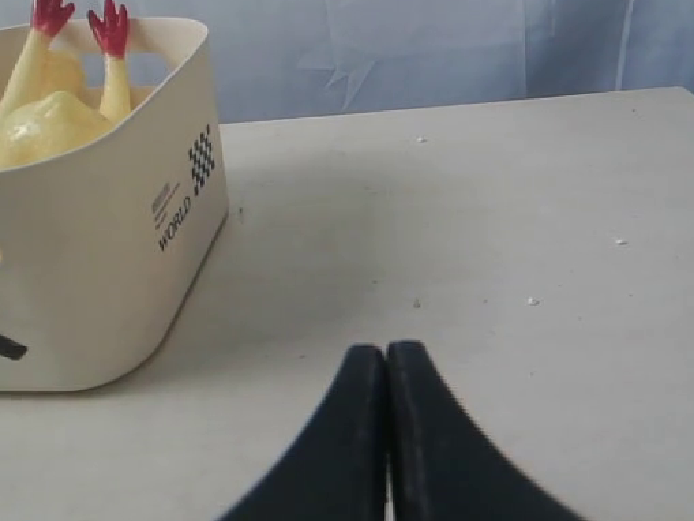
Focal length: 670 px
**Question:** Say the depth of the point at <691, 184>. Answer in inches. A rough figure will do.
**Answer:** 21 in

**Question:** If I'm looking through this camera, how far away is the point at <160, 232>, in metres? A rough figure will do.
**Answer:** 0.40 m

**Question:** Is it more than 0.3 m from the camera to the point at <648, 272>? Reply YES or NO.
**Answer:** YES

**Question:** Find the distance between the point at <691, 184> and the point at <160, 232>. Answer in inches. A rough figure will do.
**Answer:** 16 in

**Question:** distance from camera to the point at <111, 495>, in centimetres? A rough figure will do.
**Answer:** 34 cm

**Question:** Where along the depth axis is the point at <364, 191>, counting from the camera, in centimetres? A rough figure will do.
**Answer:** 56 cm

